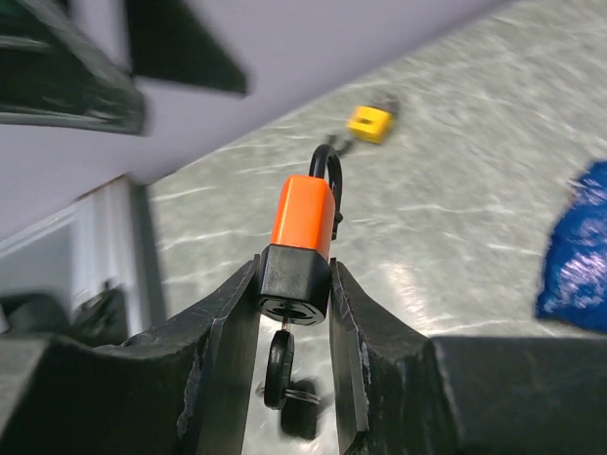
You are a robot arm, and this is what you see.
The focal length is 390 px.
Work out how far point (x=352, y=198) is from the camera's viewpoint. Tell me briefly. Somewhere near 47.2 centimeters.
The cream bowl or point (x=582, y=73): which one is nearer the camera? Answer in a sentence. I can't tell, because I don't see any cream bowl.
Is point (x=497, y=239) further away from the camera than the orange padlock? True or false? true
